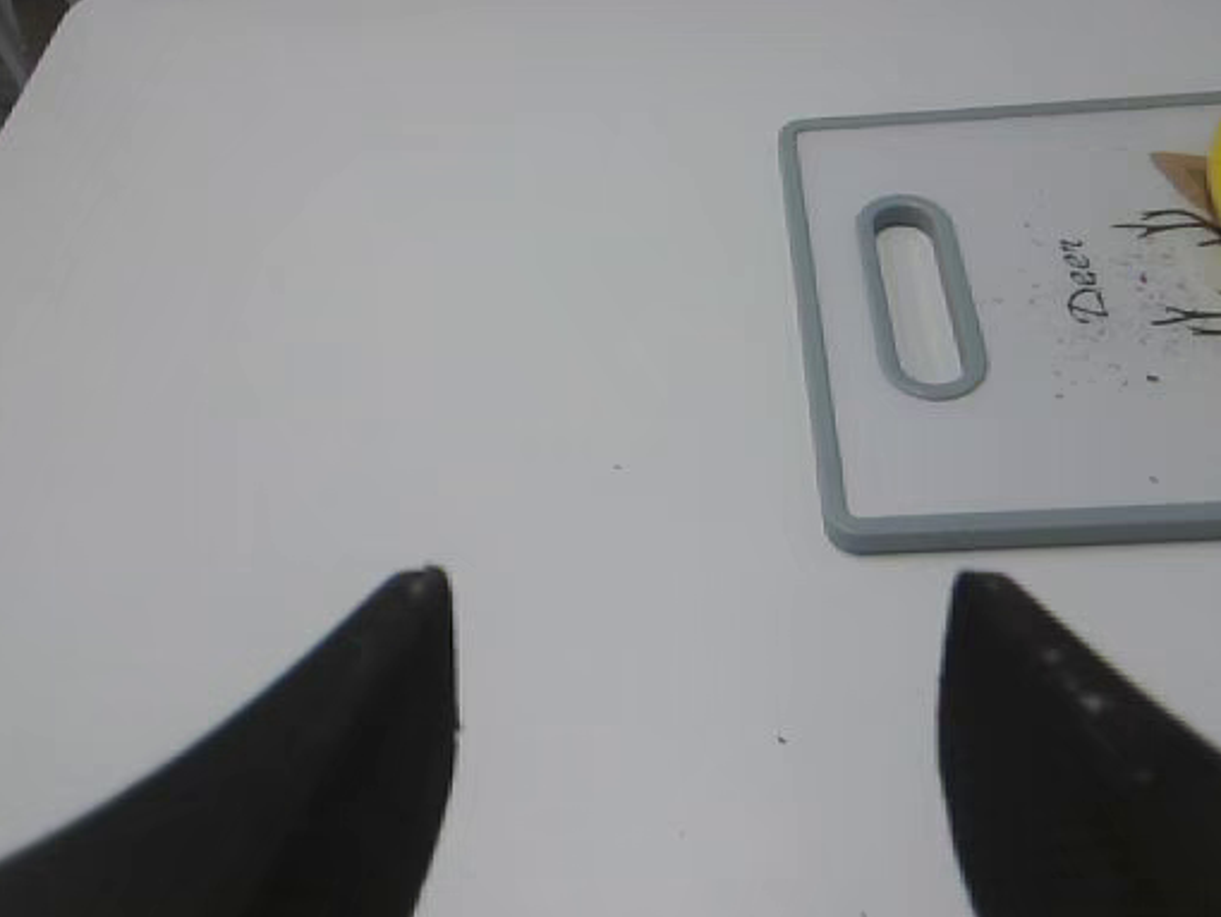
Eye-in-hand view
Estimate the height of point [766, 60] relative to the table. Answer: 0 millimeters.
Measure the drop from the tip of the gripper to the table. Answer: 238 millimeters.
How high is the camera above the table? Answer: 349 millimeters.
